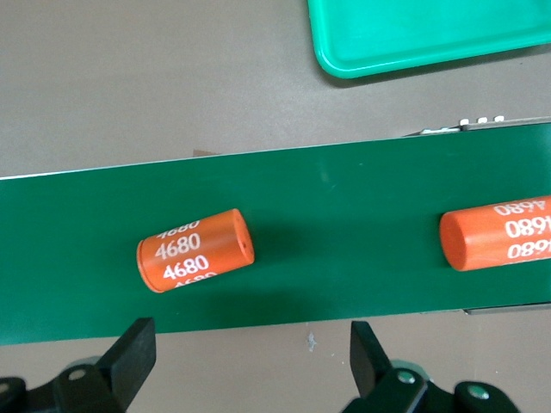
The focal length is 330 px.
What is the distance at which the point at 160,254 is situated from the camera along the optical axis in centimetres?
24.4

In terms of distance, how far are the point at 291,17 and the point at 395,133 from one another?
0.504 feet

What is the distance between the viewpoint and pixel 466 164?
0.877ft

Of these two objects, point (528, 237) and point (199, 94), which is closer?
point (528, 237)

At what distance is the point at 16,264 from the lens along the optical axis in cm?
28.8

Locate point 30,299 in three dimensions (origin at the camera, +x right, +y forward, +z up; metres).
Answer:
(-0.219, 0.292, -0.081)

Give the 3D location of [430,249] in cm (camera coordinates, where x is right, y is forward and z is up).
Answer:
(12.8, 27.6, -3.4)

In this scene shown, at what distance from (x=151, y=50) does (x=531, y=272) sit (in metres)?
0.41

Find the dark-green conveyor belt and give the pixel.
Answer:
[344,259]

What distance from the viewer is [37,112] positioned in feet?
1.13

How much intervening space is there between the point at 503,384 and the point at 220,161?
38.7cm

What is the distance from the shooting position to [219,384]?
0.38 meters

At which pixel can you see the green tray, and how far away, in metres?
(430,35), 0.320 metres

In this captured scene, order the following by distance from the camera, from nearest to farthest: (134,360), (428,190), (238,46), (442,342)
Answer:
(134,360) < (428,190) < (238,46) < (442,342)

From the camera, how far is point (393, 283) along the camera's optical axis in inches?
11.03

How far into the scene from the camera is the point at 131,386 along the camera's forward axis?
125 millimetres

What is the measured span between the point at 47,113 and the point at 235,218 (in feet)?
0.84

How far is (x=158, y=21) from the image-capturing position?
32.9 cm

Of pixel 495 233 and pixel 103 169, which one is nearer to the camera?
pixel 495 233
